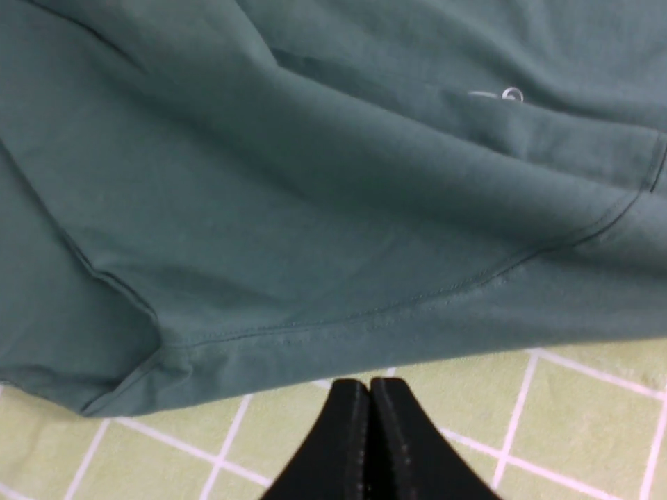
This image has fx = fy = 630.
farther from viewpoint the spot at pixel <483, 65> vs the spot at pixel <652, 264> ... the spot at pixel <483, 65>
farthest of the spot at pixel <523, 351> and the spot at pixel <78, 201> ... the spot at pixel <78, 201>
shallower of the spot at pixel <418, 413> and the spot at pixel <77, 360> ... the spot at pixel <418, 413>
